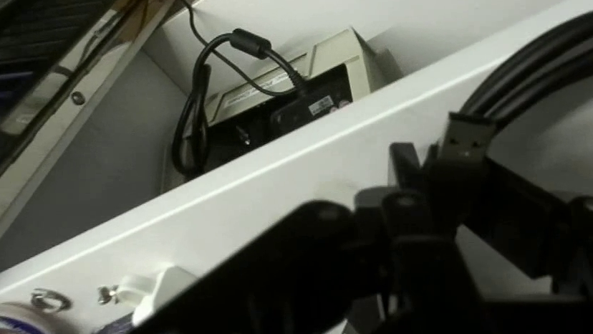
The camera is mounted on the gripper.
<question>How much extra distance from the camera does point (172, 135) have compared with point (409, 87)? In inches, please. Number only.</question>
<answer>13.9</answer>
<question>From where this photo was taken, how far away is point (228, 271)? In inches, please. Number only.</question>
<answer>4.0</answer>
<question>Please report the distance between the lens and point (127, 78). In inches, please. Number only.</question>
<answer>19.9</answer>
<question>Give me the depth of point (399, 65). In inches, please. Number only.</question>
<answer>20.0</answer>
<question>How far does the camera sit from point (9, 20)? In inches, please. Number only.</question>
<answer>21.8</answer>
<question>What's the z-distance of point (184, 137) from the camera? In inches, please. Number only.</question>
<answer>19.2</answer>
